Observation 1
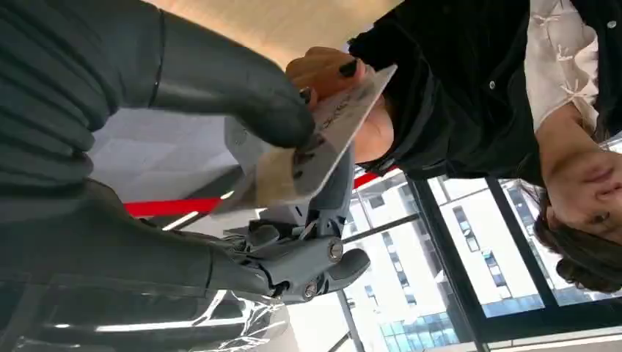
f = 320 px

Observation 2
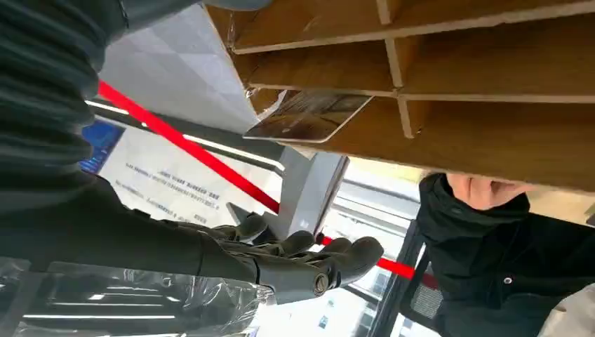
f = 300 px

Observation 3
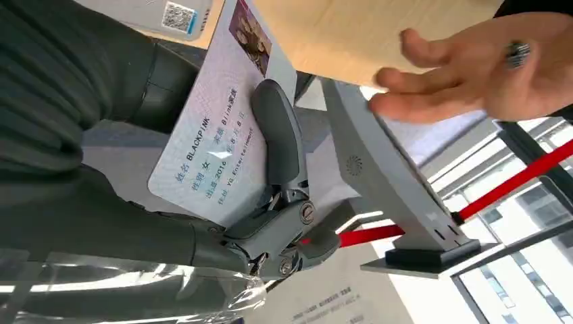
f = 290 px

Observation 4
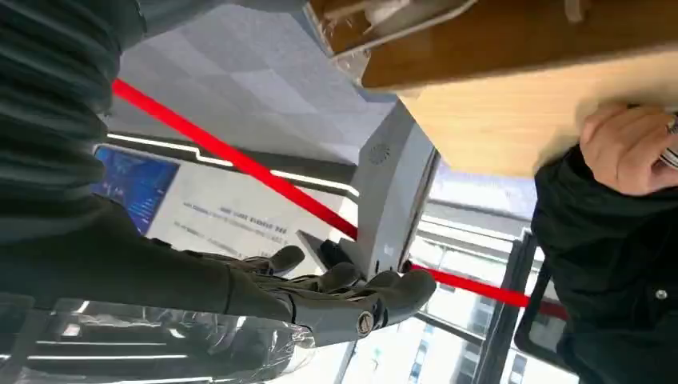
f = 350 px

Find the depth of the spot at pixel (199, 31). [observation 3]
26 cm

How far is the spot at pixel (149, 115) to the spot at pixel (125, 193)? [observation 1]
146 cm

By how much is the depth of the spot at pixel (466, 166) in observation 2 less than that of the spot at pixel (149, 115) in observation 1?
186 cm

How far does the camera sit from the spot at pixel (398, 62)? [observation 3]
44 cm

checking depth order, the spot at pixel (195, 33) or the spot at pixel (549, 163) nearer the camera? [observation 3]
The spot at pixel (195, 33)

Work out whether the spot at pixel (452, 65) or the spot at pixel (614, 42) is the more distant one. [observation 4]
The spot at pixel (452, 65)

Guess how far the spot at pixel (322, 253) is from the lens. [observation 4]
122 cm

